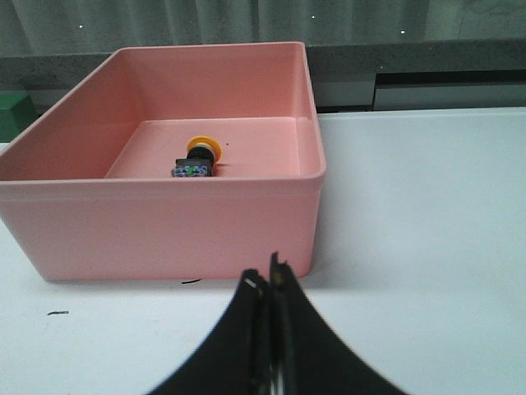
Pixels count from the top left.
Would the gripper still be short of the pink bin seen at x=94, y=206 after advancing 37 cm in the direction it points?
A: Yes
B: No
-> B
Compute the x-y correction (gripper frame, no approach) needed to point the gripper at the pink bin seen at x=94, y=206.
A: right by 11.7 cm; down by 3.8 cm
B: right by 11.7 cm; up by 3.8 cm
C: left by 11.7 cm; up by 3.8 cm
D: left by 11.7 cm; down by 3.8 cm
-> D
